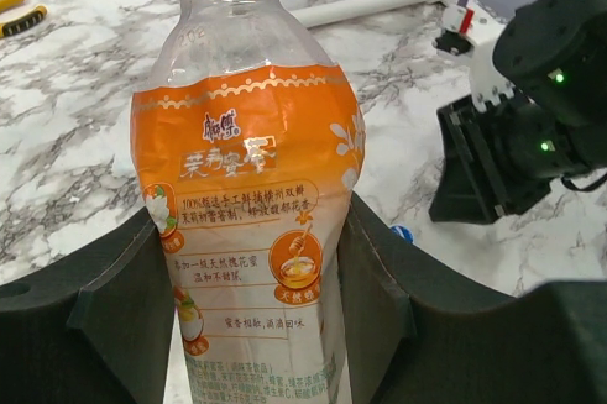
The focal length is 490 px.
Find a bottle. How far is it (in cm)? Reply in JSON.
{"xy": [254, 210], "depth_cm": 10.4}
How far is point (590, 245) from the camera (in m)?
0.481
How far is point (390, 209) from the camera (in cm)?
47.6
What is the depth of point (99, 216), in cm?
42.7
